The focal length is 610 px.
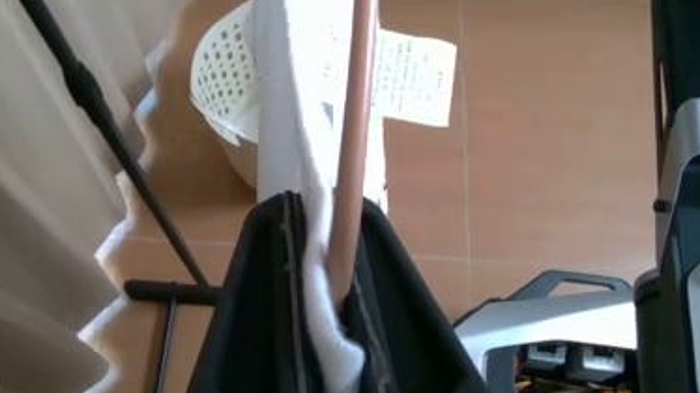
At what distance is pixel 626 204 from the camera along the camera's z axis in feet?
4.831

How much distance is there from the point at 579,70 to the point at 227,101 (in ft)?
2.943

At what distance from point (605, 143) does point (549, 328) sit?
64.0 centimetres

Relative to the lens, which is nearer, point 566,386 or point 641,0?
point 566,386

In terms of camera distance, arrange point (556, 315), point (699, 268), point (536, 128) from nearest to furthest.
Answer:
point (699, 268), point (556, 315), point (536, 128)

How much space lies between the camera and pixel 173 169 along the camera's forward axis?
1532 millimetres

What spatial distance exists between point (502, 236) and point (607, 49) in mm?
595

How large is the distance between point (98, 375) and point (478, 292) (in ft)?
2.816

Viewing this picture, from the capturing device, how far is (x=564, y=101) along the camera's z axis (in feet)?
5.274

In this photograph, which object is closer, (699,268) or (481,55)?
(699,268)

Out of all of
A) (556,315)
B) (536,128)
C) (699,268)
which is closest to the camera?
(699,268)

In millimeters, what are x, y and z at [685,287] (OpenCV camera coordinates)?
(239, 67, 466)

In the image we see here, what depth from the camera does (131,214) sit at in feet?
4.791

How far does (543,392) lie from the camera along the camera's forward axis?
110.8 cm

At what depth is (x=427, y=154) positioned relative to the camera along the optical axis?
5.111 feet

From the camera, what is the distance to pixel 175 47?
171.1 cm

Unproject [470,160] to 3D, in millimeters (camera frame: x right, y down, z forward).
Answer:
(288, -86, 1549)

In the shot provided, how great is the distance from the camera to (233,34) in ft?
4.442

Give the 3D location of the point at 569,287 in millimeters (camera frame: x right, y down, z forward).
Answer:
(407, 174, 1191)

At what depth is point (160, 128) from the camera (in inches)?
62.61

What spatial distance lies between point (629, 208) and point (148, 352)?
1.140 m

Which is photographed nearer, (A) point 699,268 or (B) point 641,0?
(A) point 699,268

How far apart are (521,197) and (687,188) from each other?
3.327 feet
